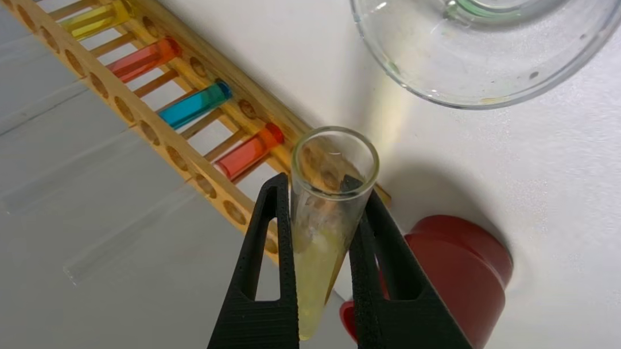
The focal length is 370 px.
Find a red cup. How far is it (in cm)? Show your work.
Location: (465, 260)
Edge pixels: (436, 215), (499, 314)
Size in the image = sqrt((499 - 436)^2 + (314 - 215)^2) = 117 px
Real size ≈ 6.9 cm
Depth = focal length * real size / size in the image = 370 * 6.9 / 117 = 21.8 cm
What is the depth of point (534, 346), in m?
0.273
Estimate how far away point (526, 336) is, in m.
0.271
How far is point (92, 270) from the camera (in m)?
0.402
